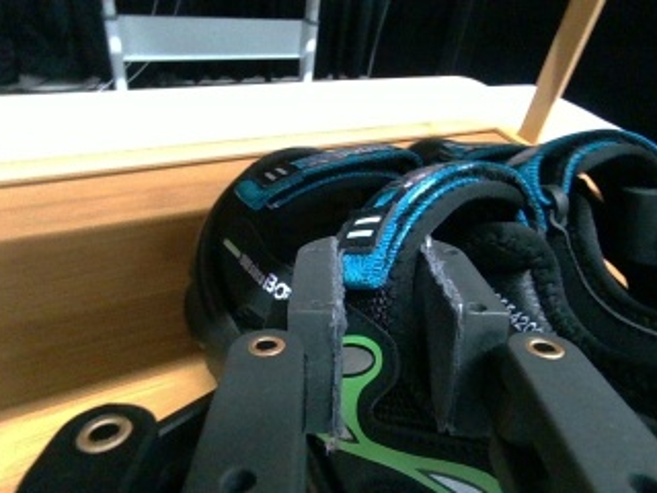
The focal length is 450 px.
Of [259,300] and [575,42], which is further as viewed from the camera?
[575,42]

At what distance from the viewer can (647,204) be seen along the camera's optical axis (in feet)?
0.392

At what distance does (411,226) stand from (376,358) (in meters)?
0.029

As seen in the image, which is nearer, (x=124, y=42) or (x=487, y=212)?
(x=487, y=212)

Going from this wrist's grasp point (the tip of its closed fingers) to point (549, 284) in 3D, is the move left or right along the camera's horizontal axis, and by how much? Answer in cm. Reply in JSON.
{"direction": "right", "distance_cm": 3.8}

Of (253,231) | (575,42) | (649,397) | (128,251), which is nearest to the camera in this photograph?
(649,397)

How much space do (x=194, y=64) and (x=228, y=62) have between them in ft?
0.560

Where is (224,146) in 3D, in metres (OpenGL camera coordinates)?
(-0.068, 0.065, -0.295)

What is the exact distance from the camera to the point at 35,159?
0.251 metres

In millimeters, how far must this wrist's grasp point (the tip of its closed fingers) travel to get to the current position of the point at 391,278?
20

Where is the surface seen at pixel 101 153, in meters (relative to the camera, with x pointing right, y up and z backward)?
(-0.134, 0.055, -0.266)

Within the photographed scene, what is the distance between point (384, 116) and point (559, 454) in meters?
0.357

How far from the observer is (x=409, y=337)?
0.300 feet

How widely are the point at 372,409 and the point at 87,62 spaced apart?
2.231 metres

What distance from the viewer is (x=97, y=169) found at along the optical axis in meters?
0.251

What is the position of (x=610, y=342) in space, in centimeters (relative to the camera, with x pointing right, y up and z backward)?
(6.2, -2.1, -9.6)

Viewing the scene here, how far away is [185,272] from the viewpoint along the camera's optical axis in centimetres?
20.1

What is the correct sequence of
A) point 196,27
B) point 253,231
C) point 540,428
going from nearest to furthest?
point 540,428
point 253,231
point 196,27

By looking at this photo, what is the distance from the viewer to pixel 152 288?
19.1 centimetres

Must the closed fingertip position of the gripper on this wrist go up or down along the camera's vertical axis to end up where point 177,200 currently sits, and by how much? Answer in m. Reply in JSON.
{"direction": "up", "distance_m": 0.032}

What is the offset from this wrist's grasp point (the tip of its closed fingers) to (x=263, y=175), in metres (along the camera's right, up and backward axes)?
(-0.035, 0.032, -0.044)

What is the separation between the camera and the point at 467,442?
0.286 feet

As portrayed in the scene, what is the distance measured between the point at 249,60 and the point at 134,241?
86.54 inches

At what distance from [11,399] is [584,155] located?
188 mm

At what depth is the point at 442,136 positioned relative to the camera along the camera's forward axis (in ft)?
1.164

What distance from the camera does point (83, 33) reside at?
182.6 cm

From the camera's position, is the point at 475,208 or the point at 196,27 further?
the point at 196,27
